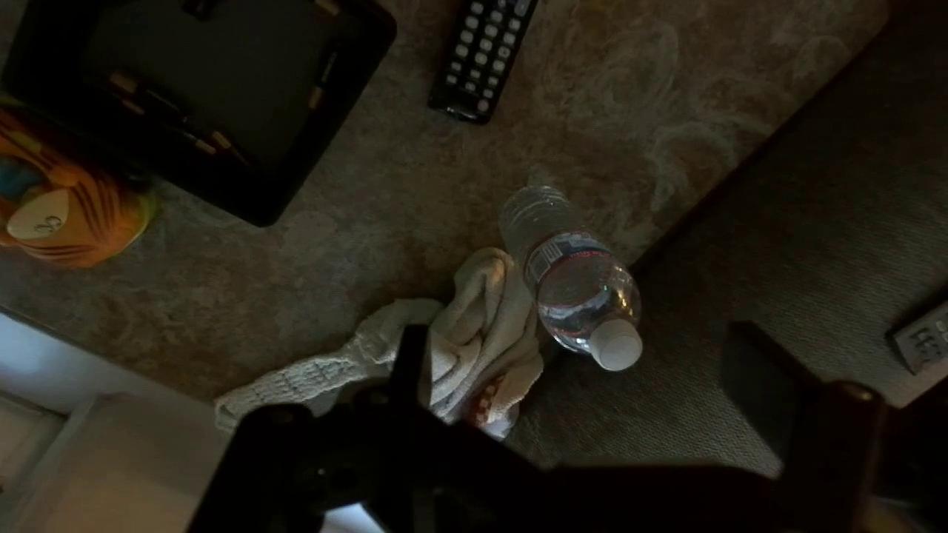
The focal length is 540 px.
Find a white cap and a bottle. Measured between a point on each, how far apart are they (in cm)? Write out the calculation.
White cap: pixel (613, 341), depth ≈ 29.9 cm
Bottle: pixel (581, 283), depth ≈ 33.0 cm
Difference across the image ≈ 3.3 cm
Depth difference = 33.0 - 29.9 = 3.1 cm
Distance = √(difference across the image² + depth difference²) = √(3.3² + 3.1²) = 4.5 cm
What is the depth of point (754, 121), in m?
0.461
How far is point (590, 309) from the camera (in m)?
0.319
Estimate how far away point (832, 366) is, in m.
0.407
